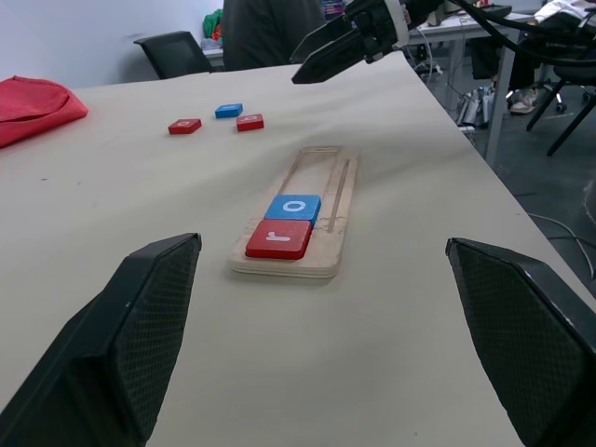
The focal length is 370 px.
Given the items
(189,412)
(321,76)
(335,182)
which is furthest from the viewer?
(321,76)

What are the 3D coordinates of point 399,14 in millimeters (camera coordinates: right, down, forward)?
(77, -161, 276)

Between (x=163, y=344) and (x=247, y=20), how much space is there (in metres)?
1.094

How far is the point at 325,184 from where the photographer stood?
249 millimetres

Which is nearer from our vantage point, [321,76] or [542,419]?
[542,419]

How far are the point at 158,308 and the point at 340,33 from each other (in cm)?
32.2

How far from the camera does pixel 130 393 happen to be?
6.1 centimetres

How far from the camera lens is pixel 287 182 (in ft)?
0.856

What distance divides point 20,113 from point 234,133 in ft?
0.993

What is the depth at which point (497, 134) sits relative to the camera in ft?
4.610

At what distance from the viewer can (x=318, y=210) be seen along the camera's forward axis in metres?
0.216

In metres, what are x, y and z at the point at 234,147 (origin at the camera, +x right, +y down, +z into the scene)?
(-0.060, -0.073, 0.347)

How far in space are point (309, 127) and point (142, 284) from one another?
1.057ft

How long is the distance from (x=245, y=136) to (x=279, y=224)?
0.198 metres

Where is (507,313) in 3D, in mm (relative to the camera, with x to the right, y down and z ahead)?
(43, 18, 74)

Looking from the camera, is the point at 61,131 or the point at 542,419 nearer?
the point at 542,419

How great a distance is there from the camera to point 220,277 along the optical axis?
0.187m

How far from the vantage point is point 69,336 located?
59 millimetres

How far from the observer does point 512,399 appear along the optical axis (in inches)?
2.85

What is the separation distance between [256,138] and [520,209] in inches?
9.42

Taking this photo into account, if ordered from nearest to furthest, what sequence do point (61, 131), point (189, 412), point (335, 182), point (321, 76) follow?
1. point (189, 412)
2. point (335, 182)
3. point (321, 76)
4. point (61, 131)

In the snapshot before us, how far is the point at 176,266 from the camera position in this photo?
8.3cm

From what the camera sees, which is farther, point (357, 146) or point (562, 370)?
point (357, 146)
